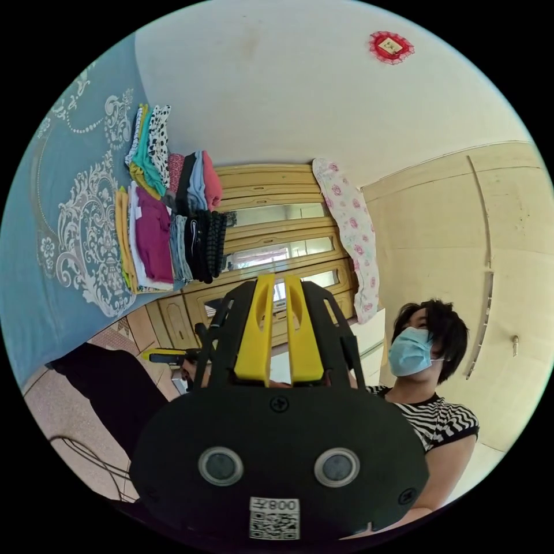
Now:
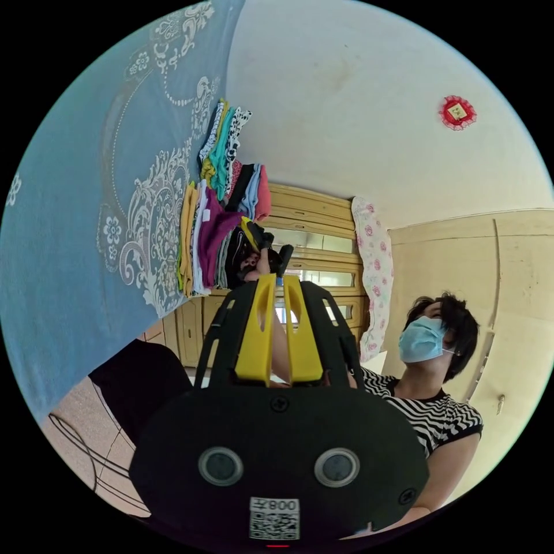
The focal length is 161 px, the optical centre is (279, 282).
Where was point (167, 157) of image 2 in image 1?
[86, 175]
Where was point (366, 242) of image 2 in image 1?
[336, 202]
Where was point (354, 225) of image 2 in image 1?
[319, 188]
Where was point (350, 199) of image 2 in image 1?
[309, 162]
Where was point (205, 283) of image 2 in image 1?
[149, 276]
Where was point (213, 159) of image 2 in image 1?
[136, 160]
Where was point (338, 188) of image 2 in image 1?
[293, 154]
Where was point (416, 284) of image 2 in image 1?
[402, 236]
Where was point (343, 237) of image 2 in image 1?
[311, 202]
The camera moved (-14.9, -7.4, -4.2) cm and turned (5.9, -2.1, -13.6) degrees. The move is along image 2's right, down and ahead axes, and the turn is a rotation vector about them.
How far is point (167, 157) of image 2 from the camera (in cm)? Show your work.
Match in image 1: (86, 175)
Lens distortion: too large to triangulate
Estimated depth ≈ 23.5 cm
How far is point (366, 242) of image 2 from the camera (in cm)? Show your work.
Match in image 1: (336, 202)
Lens distortion: too large to triangulate
Estimated depth ≈ 168.0 cm
